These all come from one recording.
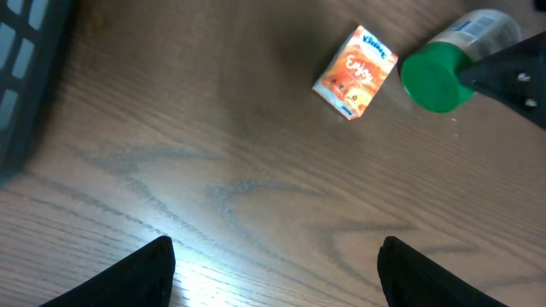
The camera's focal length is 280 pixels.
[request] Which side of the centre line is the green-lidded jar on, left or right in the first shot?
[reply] right
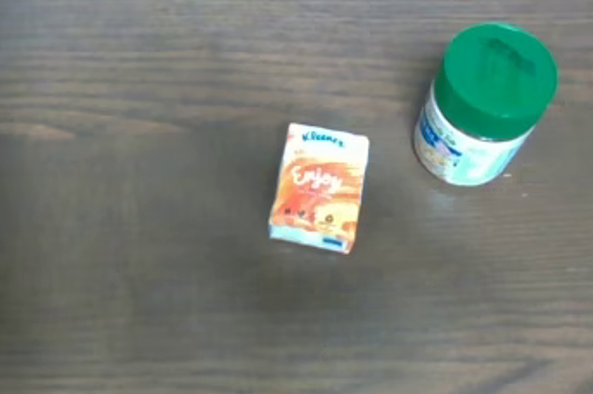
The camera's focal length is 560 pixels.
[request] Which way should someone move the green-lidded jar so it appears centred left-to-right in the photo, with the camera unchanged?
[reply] left
